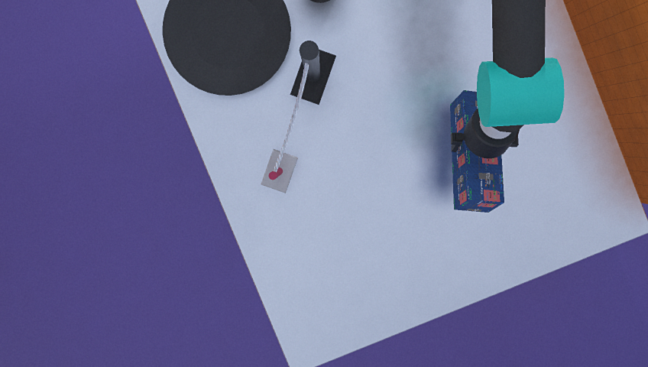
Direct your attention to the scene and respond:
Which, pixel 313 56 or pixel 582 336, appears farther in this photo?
pixel 582 336

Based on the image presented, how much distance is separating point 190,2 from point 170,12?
1.86 inches

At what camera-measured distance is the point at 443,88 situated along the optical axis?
1.536 m

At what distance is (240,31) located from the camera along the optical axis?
152.5 centimetres

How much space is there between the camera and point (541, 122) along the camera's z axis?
1129 millimetres

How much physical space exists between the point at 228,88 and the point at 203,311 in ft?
3.136

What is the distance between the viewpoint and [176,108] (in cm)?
221.5

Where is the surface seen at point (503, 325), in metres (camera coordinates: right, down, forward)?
(0.552, 0.437, 2.254)

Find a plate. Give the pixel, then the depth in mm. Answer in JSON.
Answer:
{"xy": [226, 42], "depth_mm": 1527}

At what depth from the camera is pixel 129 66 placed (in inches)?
86.89

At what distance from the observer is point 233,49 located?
1.527 meters

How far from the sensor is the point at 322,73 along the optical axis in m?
1.519

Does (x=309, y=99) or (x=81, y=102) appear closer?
(x=309, y=99)

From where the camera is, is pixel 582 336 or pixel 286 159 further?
pixel 582 336

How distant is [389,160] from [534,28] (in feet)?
1.772

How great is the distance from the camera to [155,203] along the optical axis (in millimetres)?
2232

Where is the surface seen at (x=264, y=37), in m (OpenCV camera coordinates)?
(-0.125, -0.305, 1.526)

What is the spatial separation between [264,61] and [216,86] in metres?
0.112
